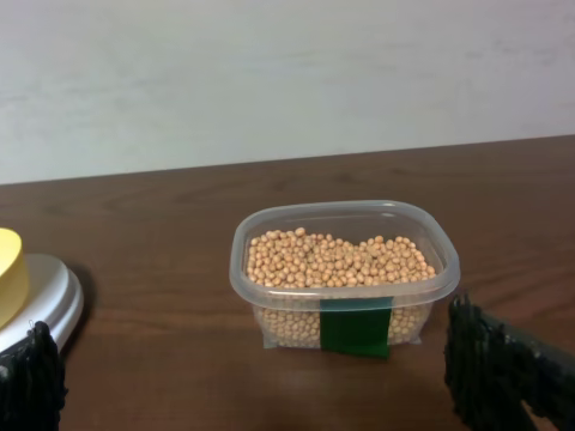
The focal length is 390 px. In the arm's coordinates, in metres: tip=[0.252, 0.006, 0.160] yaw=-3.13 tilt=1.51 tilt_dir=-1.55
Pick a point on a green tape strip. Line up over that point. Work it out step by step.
Green tape strip: at (353, 326)
Going straight down, the gripper lands: below the image
Gap right in the image ≈ 0.066 m
Gap up in the image ≈ 0.135 m
Image right, in the arm's axes = (cos(yaw), sin(yaw)) = (cos(-3.13), sin(-3.13)) = (-1.000, -0.012)
Image up, in the arm's axes = (-sin(yaw), cos(yaw)) = (0.012, -1.000)
Move = gap right · image right + gap up · image up = 0.066 · (-1.000, -0.012) + 0.135 · (0.012, -1.000) = (-0.064, -0.136) m
Goal = tip + move = (0.252, 0.006) + (-0.064, -0.136) = (0.188, -0.130) m
Distance to move = √((-0.064)² + (-0.136)²) = 0.150 m
Lined up already (within 0.02 m)? 0.150 ≥ 0.02, so no
